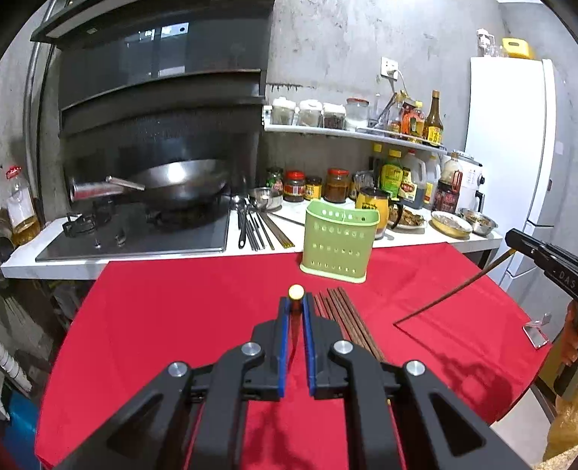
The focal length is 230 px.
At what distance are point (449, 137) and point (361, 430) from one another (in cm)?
134.2

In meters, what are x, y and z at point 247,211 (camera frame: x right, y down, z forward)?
(-0.138, -0.077, 0.759)

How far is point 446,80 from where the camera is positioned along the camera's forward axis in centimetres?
78.1

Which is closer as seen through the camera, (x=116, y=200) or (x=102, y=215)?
(x=102, y=215)

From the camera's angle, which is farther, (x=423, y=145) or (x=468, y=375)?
(x=423, y=145)

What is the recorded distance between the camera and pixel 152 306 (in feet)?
1.156

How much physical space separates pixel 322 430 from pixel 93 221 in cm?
87.3

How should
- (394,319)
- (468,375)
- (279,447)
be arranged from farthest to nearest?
(394,319), (468,375), (279,447)

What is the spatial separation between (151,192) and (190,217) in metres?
0.172

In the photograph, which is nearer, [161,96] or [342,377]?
[342,377]

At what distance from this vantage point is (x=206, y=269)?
466mm

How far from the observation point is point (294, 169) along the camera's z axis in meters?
0.902

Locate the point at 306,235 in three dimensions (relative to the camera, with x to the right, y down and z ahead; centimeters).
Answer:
(3.4, 0.2, 45.0)

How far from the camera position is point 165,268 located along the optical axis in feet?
1.489

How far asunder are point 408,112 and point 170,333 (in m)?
1.073

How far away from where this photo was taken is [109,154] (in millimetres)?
691

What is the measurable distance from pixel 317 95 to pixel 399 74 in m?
0.405

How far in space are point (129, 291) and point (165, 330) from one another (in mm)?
145

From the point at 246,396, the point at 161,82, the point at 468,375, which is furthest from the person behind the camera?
the point at 161,82

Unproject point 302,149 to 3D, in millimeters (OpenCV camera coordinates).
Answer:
(51, -335, 871)

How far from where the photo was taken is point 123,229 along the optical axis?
596 mm

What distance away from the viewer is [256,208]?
2.568 ft

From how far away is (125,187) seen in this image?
0.442 metres
